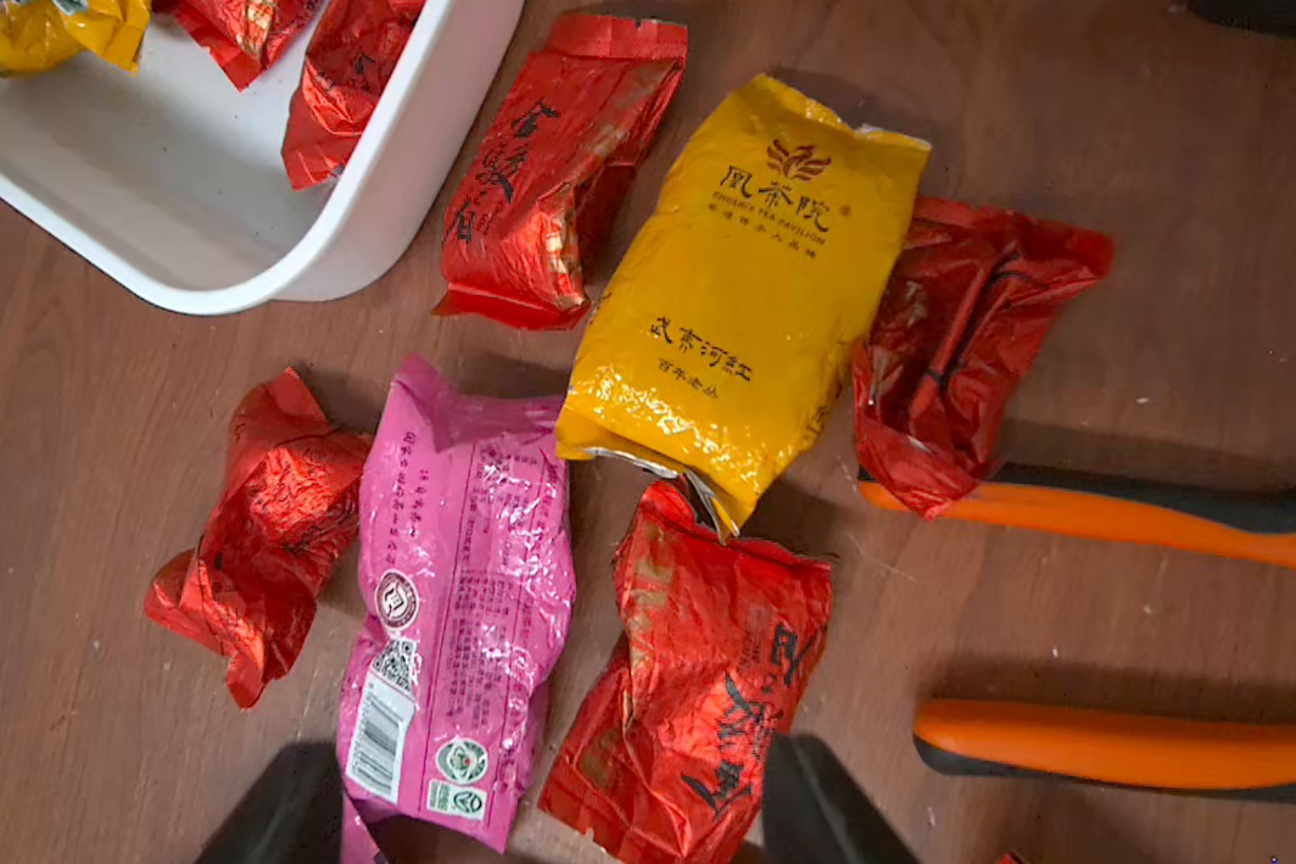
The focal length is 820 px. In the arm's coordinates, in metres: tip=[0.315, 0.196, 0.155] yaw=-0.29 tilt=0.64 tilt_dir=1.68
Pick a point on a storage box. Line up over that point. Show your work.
Storage box: at (137, 167)
Where the gripper would land: (693, 602)
Gap right in the picture ≈ -0.207 m
Gap up in the picture ≈ 0.130 m
Picture right, in the arm's axes = (cos(yaw), sin(yaw)) = (cos(-0.29), sin(-0.29)) = (0.958, -0.286)
Picture up, in the arm's axes = (-sin(yaw), cos(yaw)) = (0.286, 0.958)
Move = gap right × picture right + gap up × picture up = -0.207 × (0.958, -0.286) + 0.130 × (0.286, 0.958) = (-0.161, 0.184) m
Target = tip + move = (0.315, 0.196) + (-0.161, 0.184) = (0.154, 0.380) m
Distance to move = √((-0.161)² + 0.184²) = 0.244 m
Already lined up (within 0.02 m)? 0.244 ≥ 0.02, so no
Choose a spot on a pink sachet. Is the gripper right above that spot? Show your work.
Pink sachet: at (462, 486)
Where the gripper would land: (693, 602)
Gap right in the picture ≈ -0.061 m
Gap up in the picture ≈ 0.026 m
Picture right, in the arm's axes = (cos(yaw), sin(yaw)) = (cos(-0.29), sin(-0.29)) = (0.958, -0.286)
Picture up, in the arm's axes = (-sin(yaw), cos(yaw)) = (0.286, 0.958)
Move = gap right × picture right + gap up × picture up = -0.061 × (0.958, -0.286) + 0.026 × (0.286, 0.958) = (-0.051, 0.042) m
Target = tip + move = (0.315, 0.196) + (-0.051, 0.042) = (0.264, 0.238) m
Distance to move = √((-0.051)² + 0.042²) = 0.066 m
Lined up (within 0.02 m)? 0.066 ≥ 0.02, so no
